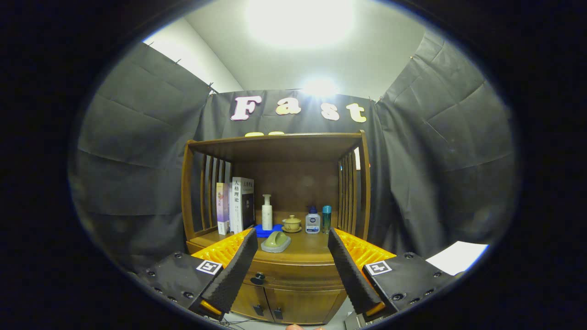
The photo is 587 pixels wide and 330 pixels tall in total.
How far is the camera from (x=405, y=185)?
2.897 feet

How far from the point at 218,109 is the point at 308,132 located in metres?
0.91

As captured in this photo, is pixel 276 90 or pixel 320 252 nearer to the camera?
pixel 320 252

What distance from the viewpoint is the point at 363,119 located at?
1.35 m

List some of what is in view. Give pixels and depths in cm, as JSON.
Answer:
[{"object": "countertop", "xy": [312, 252], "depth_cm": 39.3}, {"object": "wooden cabinet", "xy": [275, 151], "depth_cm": 52.9}, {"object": "green soap dish", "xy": [276, 241], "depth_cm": 40.1}, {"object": "small lidded cup", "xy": [291, 223], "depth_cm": 57.8}, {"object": "lotion bottle", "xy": [312, 221], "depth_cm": 57.9}, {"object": "white pump bottle", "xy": [267, 212], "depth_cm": 58.6}]

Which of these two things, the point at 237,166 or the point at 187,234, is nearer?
the point at 187,234

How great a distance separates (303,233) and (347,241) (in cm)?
51.1

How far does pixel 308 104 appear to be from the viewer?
4.366 ft

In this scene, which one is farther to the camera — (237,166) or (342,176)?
(237,166)

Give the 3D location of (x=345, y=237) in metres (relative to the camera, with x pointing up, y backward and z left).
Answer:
(-0.069, -0.120, -0.044)

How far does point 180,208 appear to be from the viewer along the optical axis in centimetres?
77.2

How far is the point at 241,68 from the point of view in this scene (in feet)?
6.58

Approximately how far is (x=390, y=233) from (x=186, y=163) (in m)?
1.33

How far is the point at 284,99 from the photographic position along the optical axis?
4.361 ft

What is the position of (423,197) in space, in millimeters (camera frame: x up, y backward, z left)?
(-200, -725, -840)

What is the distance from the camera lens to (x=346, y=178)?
0.53m

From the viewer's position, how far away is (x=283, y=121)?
48.93 inches

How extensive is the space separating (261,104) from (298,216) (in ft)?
3.95
